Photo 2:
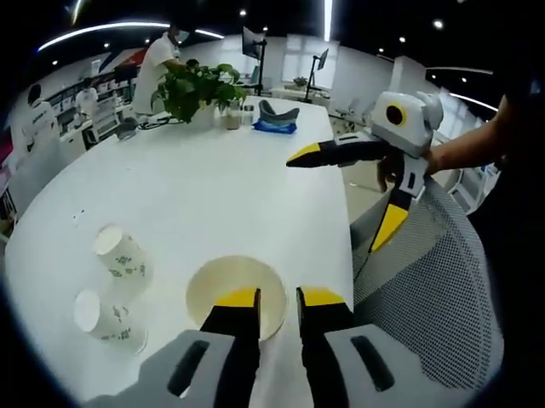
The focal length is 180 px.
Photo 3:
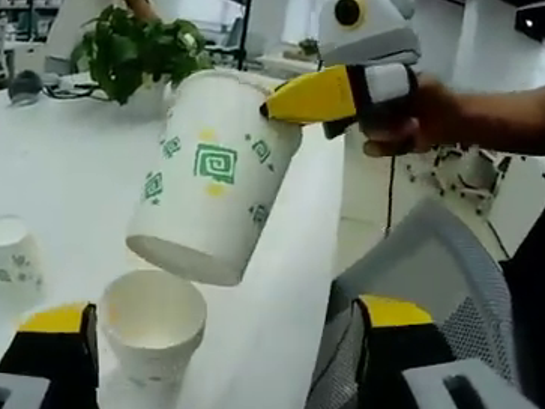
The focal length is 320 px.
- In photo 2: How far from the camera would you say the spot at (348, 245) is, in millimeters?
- The camera is 288 millimeters from the spot at (348, 245).
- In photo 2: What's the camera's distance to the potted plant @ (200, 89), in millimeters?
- 516 millimeters from the camera.
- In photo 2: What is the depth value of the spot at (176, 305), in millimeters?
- 177 millimeters or so.
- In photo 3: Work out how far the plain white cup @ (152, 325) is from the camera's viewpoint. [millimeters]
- 190 millimeters, roughly.
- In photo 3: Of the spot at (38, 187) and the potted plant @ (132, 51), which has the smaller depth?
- Closer: the spot at (38, 187)
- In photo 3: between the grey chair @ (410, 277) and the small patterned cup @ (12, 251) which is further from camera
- That would be the grey chair.
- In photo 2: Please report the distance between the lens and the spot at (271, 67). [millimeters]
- It's about 4280 millimeters away.
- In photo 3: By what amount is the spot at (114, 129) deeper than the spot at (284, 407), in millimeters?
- Just about 448 millimeters.
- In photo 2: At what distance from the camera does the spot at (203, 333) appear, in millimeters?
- About 54 millimeters.
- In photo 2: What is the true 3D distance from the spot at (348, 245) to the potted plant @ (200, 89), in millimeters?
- Roughly 667 millimeters in a straight line.
